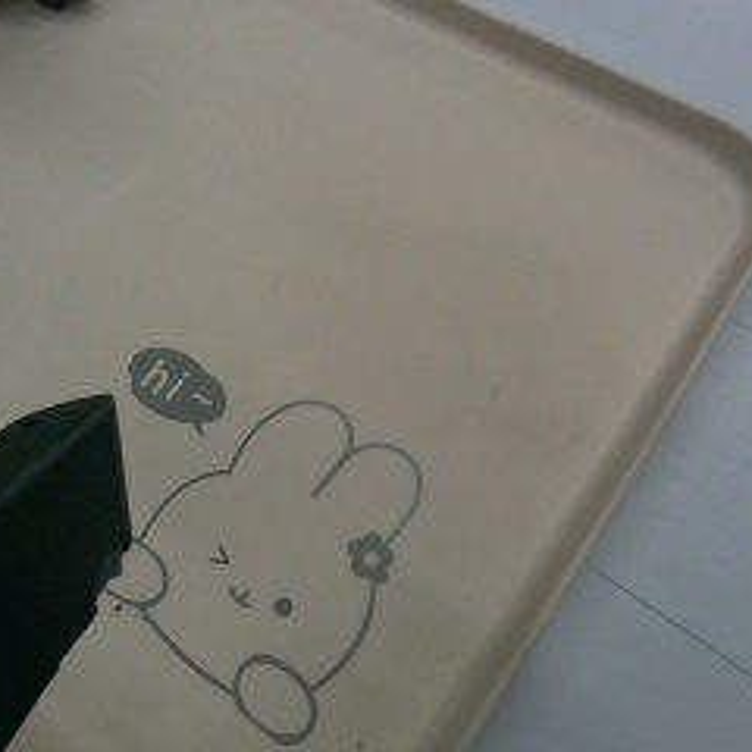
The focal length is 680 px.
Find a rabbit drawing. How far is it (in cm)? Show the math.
Pixel: (274, 578)
Opposite edges: (200, 674), (353, 430)
Size in pixels = sqrt((353 - 200)^2 + (674 - 430)^2) = 288 px
Actual size ≈ 7.1 cm
Distance from the camera = focal length * actual size / size in pixels = 680 * 7.1 / 288 = 16.8 cm
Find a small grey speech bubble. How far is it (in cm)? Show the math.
Pixel: (173, 386)
Opposite edges: (163, 416), (192, 357)
Size in pixels = sqrt((192 - 163)^2 + (416 - 357)^2) = 66 px
Actual size ≈ 1.9 cm
Distance from the camera = focal length * actual size / size in pixels = 680 * 1.9 / 66 = 19.6 cm
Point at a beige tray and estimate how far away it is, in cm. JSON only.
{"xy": [609, 173], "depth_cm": 23.6}
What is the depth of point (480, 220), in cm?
22.6
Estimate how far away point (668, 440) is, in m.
0.192
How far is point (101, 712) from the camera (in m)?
0.154
